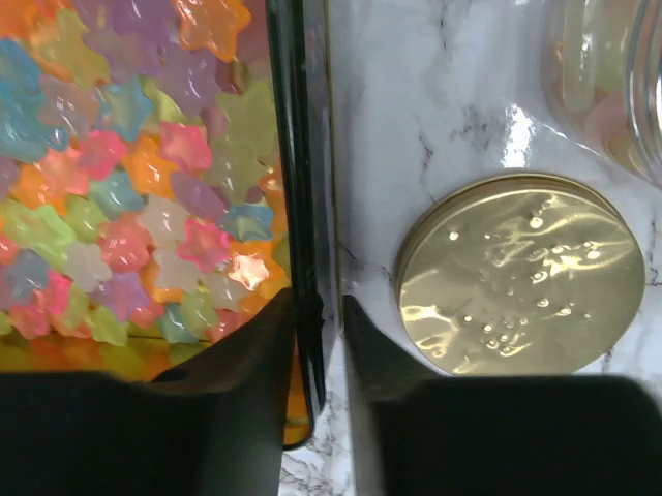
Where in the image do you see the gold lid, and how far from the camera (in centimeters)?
(517, 279), 14.0 centimeters

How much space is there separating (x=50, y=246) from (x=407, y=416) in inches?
6.64

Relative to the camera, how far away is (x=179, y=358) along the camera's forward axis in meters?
0.173

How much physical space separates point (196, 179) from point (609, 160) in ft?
0.445

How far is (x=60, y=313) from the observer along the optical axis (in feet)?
0.575

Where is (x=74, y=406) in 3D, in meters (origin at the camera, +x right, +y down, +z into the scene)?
(-0.021, 0.012, 0.032)

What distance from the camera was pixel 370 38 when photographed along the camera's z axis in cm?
12.2

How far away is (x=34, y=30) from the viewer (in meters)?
0.123

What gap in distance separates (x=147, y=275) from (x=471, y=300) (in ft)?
0.409

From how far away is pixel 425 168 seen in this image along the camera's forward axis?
0.452 ft

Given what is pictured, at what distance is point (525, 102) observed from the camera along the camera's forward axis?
124 mm

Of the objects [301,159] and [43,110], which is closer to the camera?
[301,159]

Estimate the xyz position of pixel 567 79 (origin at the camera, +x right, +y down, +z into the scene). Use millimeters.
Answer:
(66, -50, 114)

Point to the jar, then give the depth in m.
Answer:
[621, 83], 0.097 m

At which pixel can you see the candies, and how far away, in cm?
(124, 207), 14.8 cm

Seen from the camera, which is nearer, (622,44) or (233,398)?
(233,398)

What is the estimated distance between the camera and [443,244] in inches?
5.47

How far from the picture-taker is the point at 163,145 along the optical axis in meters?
0.134

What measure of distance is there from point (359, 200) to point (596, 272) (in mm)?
83

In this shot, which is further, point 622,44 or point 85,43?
point 85,43
